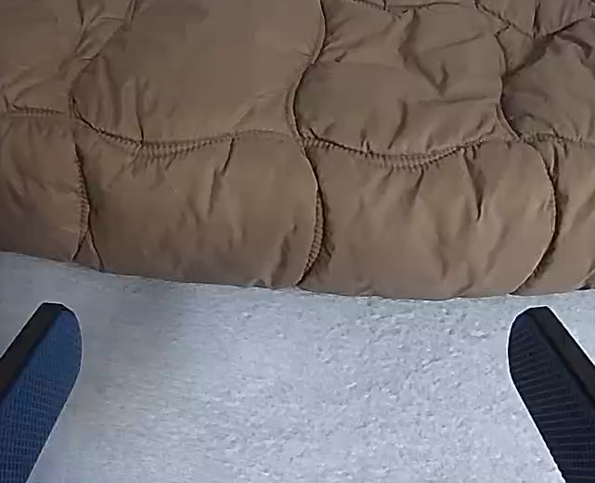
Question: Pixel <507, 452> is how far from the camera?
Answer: 22.0 centimetres.

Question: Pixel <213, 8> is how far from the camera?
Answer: 23.9 centimetres.

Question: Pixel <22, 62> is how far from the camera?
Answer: 22.7 centimetres.

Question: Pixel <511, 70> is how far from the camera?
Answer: 26.0 centimetres.

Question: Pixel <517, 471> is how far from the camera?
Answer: 21.5 centimetres.

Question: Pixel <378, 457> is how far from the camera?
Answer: 22.1 centimetres.

